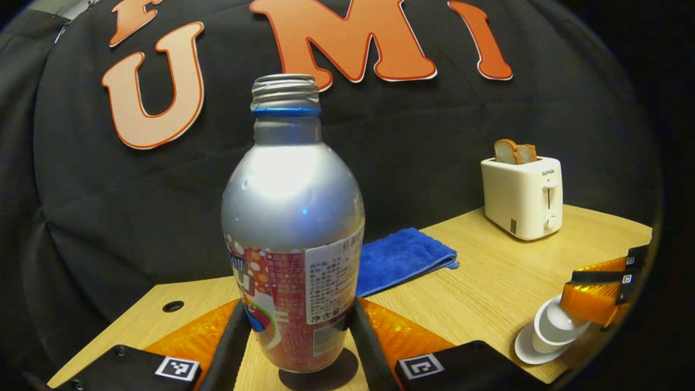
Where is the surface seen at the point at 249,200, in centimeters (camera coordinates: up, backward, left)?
(-0.2, -7.6, 3.3)

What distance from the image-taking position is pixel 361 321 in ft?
0.348

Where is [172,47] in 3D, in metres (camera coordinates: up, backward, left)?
(0.267, -0.229, 0.248)

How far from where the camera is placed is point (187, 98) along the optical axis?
0.856ft

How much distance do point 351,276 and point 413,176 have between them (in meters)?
0.316

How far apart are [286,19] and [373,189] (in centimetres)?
32.8

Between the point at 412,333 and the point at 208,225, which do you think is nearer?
the point at 412,333

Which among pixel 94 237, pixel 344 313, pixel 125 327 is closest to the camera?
pixel 344 313

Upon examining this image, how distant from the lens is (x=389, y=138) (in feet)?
1.167

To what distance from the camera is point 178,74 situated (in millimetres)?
246

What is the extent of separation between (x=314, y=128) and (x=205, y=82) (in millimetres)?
296

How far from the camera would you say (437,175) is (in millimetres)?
403

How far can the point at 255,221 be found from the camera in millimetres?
75

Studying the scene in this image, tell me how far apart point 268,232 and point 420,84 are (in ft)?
1.238

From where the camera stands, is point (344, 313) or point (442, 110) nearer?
point (344, 313)

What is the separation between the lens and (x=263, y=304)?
0.089 metres

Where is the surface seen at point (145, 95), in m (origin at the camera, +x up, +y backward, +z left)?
(0.181, -0.241, 0.295)

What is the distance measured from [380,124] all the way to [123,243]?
509mm

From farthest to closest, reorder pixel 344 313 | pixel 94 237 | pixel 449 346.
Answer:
pixel 94 237 → pixel 344 313 → pixel 449 346

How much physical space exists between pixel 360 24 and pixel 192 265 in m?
0.541

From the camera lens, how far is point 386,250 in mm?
365

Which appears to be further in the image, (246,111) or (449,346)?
(246,111)

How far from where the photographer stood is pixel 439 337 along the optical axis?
0.285 ft
